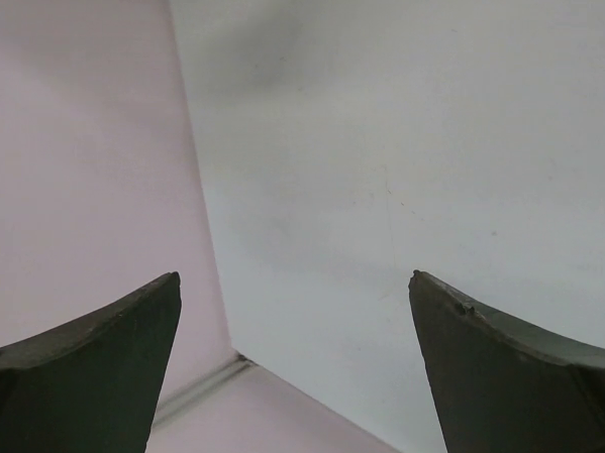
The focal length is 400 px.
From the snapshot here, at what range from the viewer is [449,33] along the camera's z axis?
0.337 meters

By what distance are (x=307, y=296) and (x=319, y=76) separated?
30.2cm

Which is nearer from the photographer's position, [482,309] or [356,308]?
[482,309]

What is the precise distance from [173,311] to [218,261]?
0.611 m

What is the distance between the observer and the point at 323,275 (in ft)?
1.769

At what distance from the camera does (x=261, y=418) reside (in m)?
0.682

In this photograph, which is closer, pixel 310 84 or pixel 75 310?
pixel 310 84

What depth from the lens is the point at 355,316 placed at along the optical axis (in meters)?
0.516

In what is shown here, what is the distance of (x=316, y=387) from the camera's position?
628 mm

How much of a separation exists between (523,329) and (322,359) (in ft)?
1.764

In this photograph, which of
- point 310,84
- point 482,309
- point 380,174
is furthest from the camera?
point 310,84

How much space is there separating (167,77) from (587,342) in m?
0.650

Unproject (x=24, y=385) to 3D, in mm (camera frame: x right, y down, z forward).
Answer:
(-46, 27, 64)

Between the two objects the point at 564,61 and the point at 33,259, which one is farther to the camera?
the point at 33,259

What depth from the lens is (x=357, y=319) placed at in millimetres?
517

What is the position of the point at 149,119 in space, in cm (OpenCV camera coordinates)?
(-24.4, -17.1, 62.9)

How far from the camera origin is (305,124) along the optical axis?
1.590 ft

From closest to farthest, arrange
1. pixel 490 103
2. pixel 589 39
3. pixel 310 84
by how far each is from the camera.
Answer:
pixel 589 39
pixel 490 103
pixel 310 84

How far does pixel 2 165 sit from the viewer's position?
0.503 m

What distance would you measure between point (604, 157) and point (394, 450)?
448 mm

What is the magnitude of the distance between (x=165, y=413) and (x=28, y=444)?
28.50 inches

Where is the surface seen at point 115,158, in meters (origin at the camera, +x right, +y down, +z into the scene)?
(-0.286, -0.103, 0.601)

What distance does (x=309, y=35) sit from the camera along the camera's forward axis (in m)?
0.444
